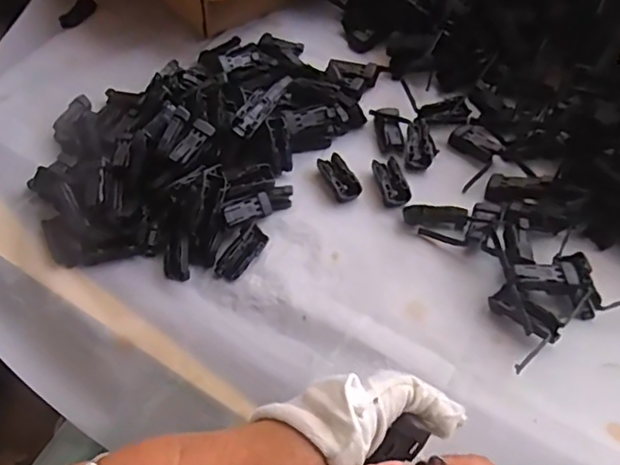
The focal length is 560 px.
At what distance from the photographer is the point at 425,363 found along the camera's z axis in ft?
1.292

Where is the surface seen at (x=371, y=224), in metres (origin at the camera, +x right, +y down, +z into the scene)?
(0.048, -0.006, 0.466)

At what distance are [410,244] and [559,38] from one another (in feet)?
0.788

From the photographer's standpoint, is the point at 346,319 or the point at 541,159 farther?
the point at 541,159

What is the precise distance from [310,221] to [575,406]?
224mm

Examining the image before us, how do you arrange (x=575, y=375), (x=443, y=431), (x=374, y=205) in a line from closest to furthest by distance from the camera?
(x=443, y=431) → (x=575, y=375) → (x=374, y=205)

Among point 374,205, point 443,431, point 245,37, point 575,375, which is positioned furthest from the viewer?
point 245,37

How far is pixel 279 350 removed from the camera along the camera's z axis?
393 mm

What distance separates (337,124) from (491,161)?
5.22 inches

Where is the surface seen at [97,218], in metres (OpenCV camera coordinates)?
(-0.167, -0.011, 0.426)

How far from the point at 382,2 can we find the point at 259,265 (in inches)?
12.31

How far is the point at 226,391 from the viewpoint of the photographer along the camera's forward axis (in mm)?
371

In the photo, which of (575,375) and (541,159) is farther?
(541,159)

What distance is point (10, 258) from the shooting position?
43.0 centimetres

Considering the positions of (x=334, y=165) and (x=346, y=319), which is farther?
(x=334, y=165)

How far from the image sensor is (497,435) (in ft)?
1.196

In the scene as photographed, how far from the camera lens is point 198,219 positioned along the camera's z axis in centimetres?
42.0

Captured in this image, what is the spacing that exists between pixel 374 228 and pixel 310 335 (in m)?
0.111

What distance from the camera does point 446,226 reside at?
0.464 meters

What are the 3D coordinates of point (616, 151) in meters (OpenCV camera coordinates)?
(0.242, -0.064, 0.489)

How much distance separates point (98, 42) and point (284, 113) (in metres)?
0.255

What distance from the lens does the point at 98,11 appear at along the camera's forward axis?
24.39 inches

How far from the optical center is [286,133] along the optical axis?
0.480 m
